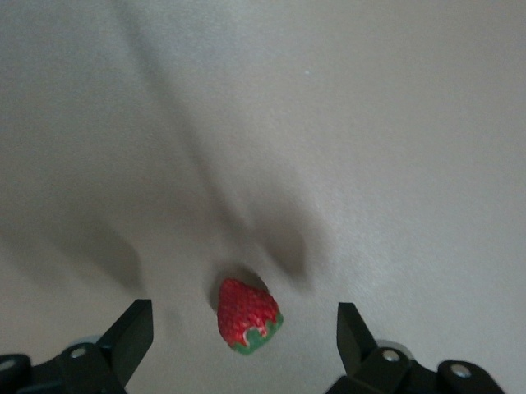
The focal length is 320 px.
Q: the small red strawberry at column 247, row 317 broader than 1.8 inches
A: No.
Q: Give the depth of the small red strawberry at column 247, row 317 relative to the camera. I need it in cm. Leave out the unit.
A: 15.3
